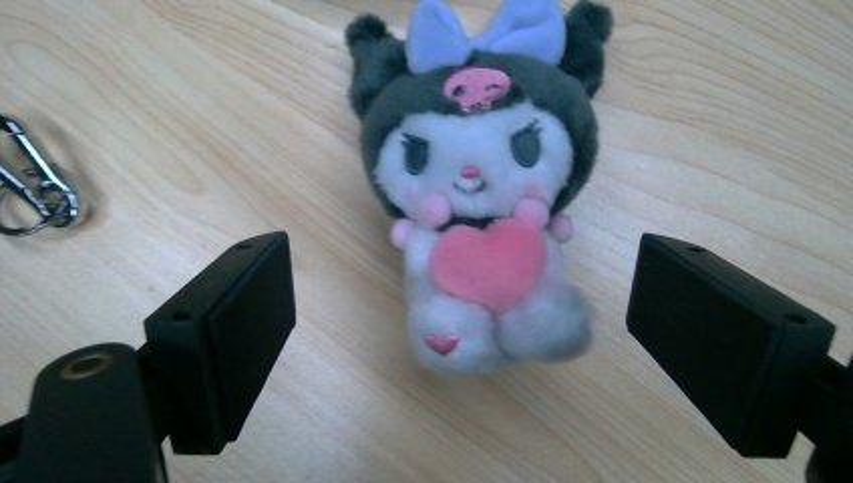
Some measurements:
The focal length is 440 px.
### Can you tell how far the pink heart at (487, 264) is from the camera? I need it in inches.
4.4 inches

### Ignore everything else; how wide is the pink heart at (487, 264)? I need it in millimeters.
27 millimeters

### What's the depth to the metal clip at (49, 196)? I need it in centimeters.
16.1 centimeters

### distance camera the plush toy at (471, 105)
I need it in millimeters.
125 millimeters

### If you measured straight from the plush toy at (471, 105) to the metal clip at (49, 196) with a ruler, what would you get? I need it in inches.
6.3 inches

